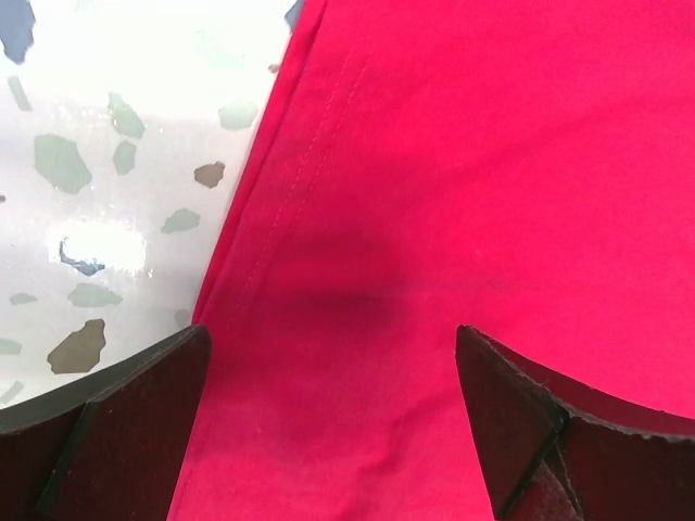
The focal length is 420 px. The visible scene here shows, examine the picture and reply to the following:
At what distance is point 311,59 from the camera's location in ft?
0.480

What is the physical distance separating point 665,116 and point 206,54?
0.193m

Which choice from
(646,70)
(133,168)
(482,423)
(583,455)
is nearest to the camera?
(583,455)

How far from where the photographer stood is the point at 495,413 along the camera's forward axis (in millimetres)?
108

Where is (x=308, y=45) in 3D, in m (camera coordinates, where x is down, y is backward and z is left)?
(-0.076, -0.146, 0.016)

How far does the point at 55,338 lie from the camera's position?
0.153 metres

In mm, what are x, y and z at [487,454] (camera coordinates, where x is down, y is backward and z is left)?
(52, -115, -36)

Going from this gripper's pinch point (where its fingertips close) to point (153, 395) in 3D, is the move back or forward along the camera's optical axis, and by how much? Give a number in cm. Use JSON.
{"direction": "back", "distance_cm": 4.4}

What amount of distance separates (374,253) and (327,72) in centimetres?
6.9

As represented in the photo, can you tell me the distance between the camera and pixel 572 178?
0.185 metres

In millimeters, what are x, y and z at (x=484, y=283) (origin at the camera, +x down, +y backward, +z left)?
(9, -187, -58)

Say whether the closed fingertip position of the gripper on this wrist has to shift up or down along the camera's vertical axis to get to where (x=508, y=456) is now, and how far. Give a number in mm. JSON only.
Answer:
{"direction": "down", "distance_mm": 21}

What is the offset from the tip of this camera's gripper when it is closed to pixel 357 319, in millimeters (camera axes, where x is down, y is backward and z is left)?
(-1, -29, -10)

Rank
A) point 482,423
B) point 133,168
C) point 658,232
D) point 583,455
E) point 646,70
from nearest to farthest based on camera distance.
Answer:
point 583,455, point 482,423, point 133,168, point 646,70, point 658,232

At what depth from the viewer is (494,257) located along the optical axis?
0.185 m

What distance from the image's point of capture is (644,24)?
173 mm

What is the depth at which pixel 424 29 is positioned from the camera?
153 millimetres

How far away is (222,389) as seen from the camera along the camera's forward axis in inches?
6.65

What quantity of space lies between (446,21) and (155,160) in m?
0.116

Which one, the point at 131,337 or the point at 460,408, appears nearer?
the point at 131,337

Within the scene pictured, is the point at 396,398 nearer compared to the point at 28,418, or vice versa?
the point at 28,418

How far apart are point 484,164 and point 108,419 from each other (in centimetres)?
15.4

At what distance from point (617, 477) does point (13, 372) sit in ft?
0.613

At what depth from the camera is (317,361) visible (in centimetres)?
17.6

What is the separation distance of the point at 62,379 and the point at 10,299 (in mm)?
35

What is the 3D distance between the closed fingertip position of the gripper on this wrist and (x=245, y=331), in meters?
0.039

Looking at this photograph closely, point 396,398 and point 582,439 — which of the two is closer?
point 582,439
